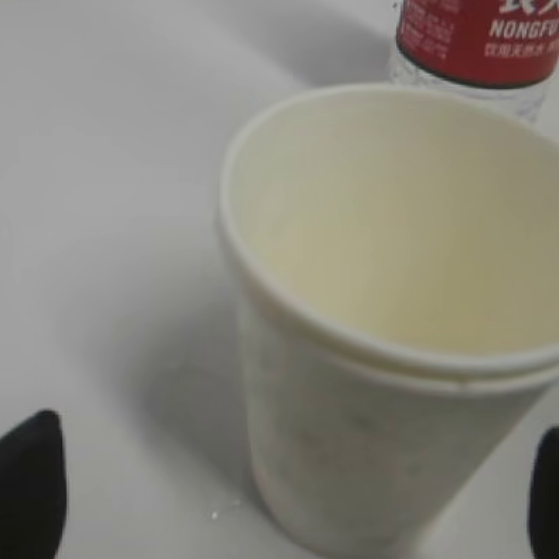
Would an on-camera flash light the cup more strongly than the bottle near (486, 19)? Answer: yes
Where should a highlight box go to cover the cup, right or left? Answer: right
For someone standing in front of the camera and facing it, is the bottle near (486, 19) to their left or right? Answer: left
